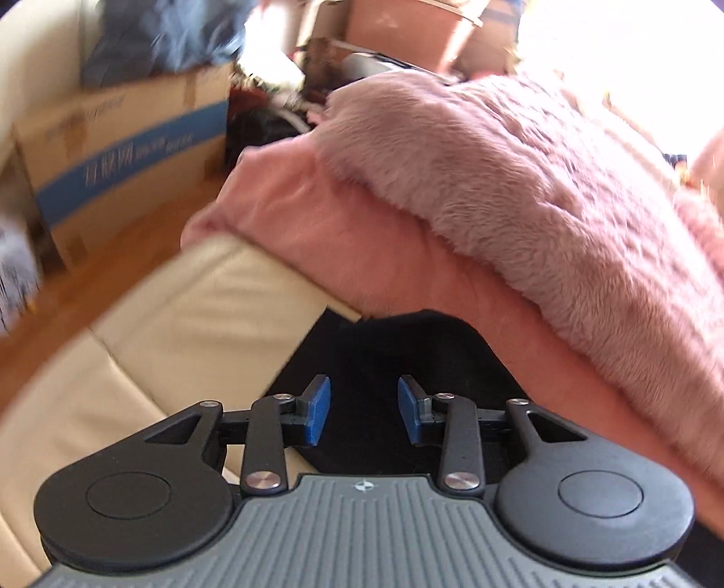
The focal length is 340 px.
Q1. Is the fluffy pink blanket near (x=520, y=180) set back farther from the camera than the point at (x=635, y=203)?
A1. no

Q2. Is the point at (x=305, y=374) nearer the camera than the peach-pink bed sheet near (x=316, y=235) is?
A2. yes

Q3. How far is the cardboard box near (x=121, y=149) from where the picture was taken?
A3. approx. 639 millimetres

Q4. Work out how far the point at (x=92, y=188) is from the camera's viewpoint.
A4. approx. 621 millimetres

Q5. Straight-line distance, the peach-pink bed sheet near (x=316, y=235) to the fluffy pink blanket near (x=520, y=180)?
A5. approx. 199 millimetres

